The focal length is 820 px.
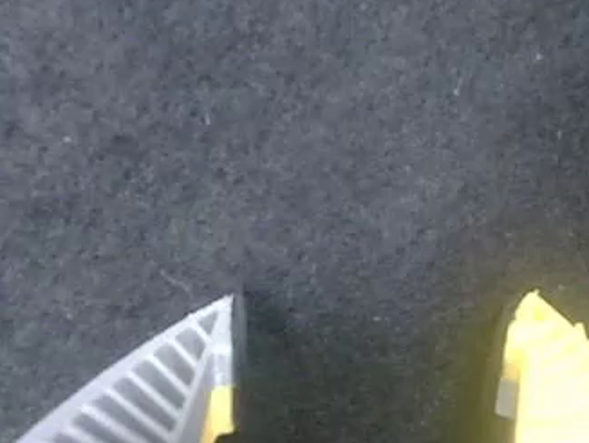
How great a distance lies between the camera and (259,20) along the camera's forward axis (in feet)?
0.387

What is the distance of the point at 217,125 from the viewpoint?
0.121 meters

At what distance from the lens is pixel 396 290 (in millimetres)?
127

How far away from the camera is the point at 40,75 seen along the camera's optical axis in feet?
0.389

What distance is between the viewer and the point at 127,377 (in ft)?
0.340

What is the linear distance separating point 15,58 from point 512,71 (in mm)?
72

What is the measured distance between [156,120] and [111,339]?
0.113 ft

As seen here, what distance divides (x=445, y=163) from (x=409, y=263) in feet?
0.054

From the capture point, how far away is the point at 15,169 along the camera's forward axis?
0.121m

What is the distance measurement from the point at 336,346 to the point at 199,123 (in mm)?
40

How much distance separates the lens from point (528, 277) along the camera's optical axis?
12.8 centimetres

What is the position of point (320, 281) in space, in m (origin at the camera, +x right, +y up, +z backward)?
(0.004, -0.009, -0.127)

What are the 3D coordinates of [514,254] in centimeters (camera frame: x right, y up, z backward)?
(3.4, -0.5, -12.7)

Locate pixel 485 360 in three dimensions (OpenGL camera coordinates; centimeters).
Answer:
(3.0, -2.2, -13.0)

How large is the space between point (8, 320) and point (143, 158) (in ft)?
0.106

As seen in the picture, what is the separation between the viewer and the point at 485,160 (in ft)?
0.406

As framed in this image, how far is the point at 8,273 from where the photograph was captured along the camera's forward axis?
125 millimetres

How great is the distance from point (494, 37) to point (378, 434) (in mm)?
65
